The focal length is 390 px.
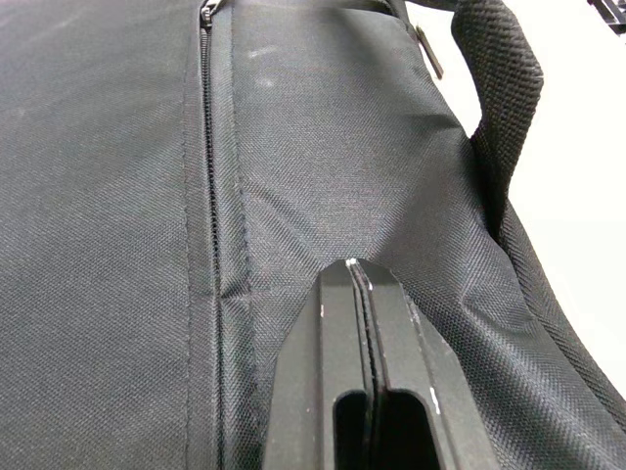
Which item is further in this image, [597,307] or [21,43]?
[21,43]

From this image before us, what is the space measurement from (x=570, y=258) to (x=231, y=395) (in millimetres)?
114

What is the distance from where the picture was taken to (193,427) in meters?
0.076

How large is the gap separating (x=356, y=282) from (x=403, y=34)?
0.431 feet

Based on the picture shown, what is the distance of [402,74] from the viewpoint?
0.474 ft

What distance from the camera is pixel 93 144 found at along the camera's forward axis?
130 millimetres

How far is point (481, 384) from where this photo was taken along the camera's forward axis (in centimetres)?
8.1

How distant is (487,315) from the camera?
0.296 ft

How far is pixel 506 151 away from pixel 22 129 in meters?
0.166

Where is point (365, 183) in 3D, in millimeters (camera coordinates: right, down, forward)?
(15, -15, 114)

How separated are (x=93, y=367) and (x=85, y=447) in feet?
0.054

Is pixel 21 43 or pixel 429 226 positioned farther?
pixel 21 43

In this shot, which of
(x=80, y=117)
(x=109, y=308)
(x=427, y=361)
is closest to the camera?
(x=427, y=361)

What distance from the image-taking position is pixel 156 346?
8.8cm

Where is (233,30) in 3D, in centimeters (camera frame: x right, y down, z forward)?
(-3.3, -8.3, 15.7)

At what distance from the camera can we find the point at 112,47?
16.8 centimetres

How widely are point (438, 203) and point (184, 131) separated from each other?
8.3 cm

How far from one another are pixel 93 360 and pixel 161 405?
2.2cm

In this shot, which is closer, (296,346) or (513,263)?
(296,346)

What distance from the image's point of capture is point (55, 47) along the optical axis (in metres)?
0.176

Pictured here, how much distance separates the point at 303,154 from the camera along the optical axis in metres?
0.119

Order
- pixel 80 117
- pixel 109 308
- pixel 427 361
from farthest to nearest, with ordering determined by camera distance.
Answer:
pixel 80 117 → pixel 109 308 → pixel 427 361

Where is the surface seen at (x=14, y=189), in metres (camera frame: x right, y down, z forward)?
(-0.098, -0.015, 0.125)
